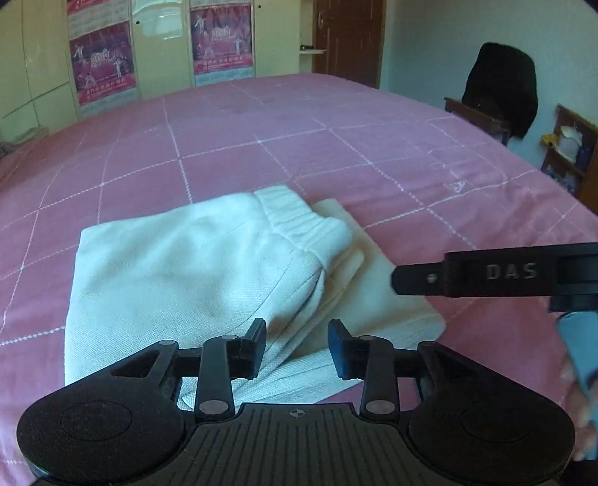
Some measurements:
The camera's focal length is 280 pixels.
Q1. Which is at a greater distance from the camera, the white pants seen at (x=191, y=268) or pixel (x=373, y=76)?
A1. Pixel (x=373, y=76)

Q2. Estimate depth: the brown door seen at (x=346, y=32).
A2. 2.159 m

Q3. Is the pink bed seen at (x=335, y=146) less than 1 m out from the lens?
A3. Yes

